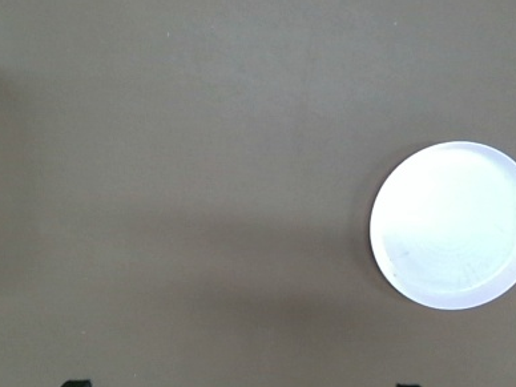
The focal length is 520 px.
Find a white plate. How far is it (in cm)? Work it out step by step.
Pixel: (455, 225)
Endpoints: (396, 166), (514, 284)
Size in pixels = √((514 - 396)² + (284 - 166)²) = 167 px
Actual size ≈ 18.8 cm
Depth = focal length × actual size / size in pixels = 520 × 18.8 / 167 = 58.5 cm
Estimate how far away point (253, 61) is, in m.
0.547
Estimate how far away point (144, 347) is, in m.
0.598
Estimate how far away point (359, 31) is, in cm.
54.1
